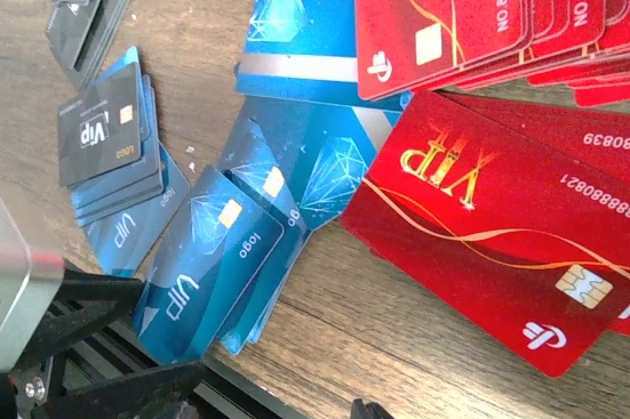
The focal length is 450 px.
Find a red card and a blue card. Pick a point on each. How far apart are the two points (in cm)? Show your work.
Red card: pixel (465, 203), depth ≈ 14.0 cm
Blue card: pixel (221, 238), depth ≈ 18.9 cm
Difference in the image plane ≈ 8.2 cm
Depth difference = 18.9 - 14.0 = 4.9 cm
Total distance = √(difference in the image plane² + depth difference²) = √(8.2² + 4.9²) = 9.6 cm
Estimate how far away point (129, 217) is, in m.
0.251
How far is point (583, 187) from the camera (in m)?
0.122
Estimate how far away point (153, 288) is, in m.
0.211
